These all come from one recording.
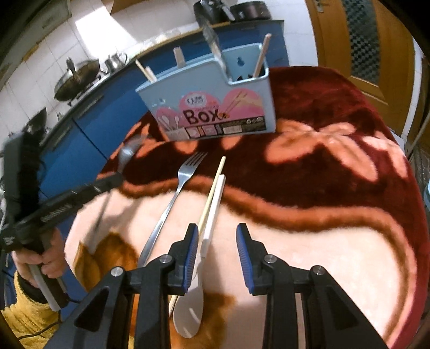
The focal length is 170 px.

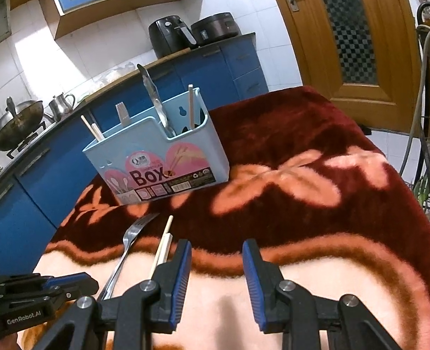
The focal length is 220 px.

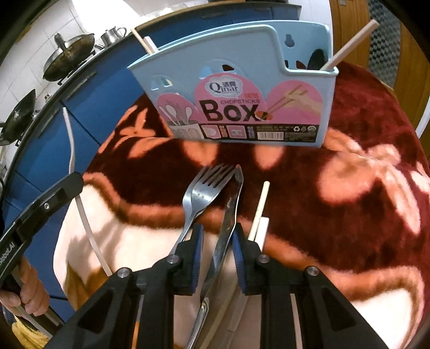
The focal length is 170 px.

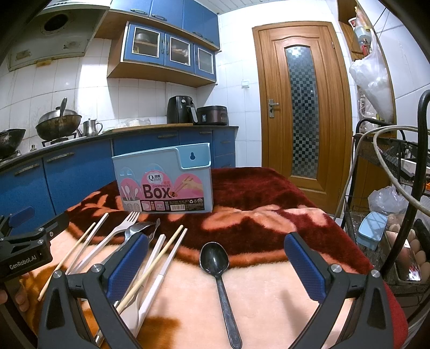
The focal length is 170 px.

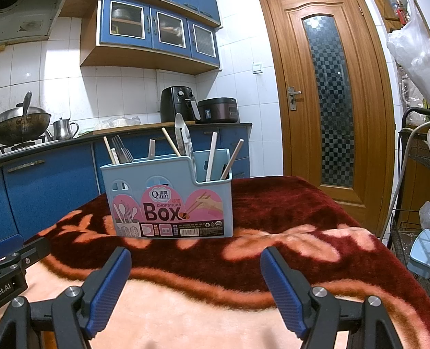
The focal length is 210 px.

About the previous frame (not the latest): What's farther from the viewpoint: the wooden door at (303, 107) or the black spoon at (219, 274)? The wooden door
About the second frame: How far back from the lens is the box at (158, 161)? 27 centimeters
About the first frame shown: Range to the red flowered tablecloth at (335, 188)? 13 centimeters
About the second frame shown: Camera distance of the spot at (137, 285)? 7 centimeters
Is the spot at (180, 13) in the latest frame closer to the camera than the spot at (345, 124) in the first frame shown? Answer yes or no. No
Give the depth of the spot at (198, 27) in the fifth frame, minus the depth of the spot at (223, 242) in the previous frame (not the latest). 124 centimeters
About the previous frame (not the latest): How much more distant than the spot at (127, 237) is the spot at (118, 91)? 83 centimeters
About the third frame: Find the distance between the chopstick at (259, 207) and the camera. 12 centimeters
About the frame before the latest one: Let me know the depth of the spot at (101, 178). 67 centimeters
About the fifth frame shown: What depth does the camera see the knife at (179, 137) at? 32 centimeters
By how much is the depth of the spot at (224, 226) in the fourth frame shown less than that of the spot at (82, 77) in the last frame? 82 centimeters
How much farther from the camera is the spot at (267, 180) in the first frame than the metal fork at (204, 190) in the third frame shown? 2 centimeters
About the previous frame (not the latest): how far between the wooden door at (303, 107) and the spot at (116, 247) 157 centimeters
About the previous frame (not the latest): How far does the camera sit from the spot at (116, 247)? 19 centimeters
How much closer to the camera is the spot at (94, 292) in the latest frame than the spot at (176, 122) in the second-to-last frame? 122 centimeters
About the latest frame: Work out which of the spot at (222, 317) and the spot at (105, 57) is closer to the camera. The spot at (222, 317)
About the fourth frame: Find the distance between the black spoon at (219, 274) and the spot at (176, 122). 134 centimeters
